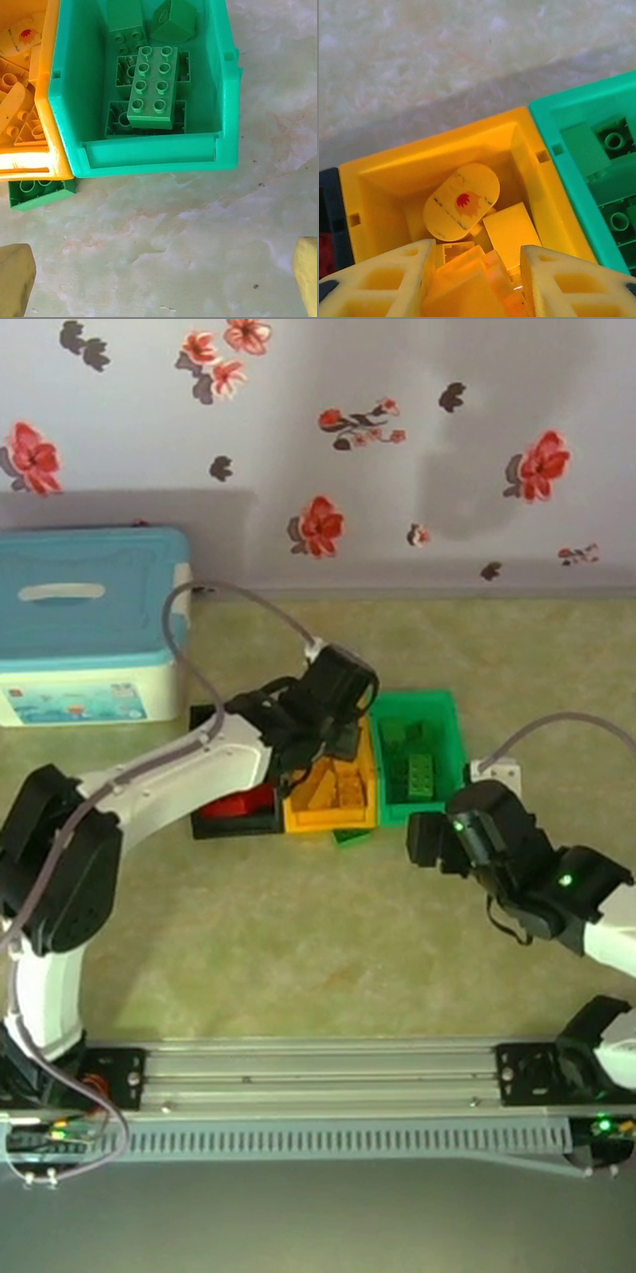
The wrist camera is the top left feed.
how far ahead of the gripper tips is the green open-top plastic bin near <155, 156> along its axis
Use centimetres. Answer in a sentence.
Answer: Depth-wise, along the approach, the green open-top plastic bin near <155, 156> lies in front of the fingers by 11.1 cm.
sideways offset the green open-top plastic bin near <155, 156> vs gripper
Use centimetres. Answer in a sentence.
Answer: For the fingers to line up with the green open-top plastic bin near <155, 156>, the hand should shift 0.3 cm to the left.
